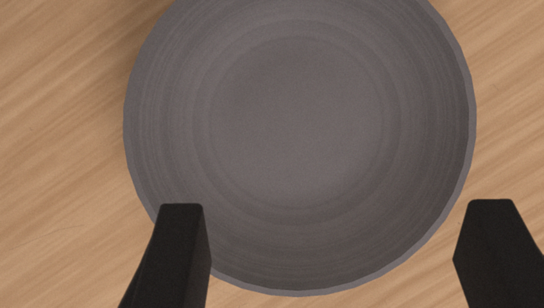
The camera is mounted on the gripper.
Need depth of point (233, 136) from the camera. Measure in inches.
~8.4 in
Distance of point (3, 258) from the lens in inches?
~9.0 in
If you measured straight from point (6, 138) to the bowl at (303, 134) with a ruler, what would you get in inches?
~5.2 in
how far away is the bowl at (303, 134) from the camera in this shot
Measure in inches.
~8.4 in
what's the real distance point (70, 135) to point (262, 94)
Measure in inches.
~3.5 in
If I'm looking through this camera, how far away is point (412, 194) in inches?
~8.2 in
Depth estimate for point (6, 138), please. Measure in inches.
~8.5 in
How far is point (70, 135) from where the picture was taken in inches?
~8.5 in
